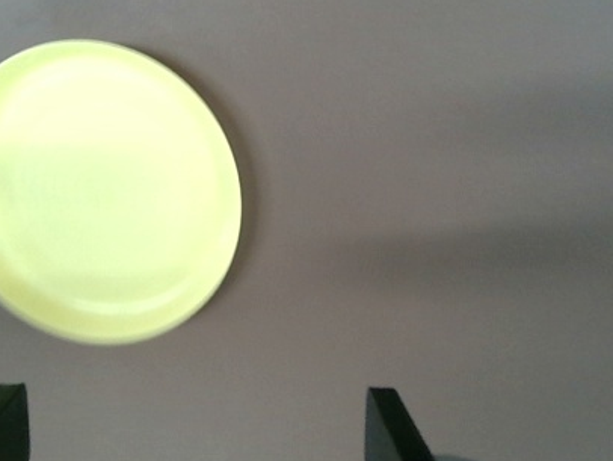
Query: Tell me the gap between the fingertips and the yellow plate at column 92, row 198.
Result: Around 21.6 cm to the yellow plate at column 92, row 198.
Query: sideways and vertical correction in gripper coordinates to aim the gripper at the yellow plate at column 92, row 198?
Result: You'd move 7.8 cm to the left and 3.2 cm up.
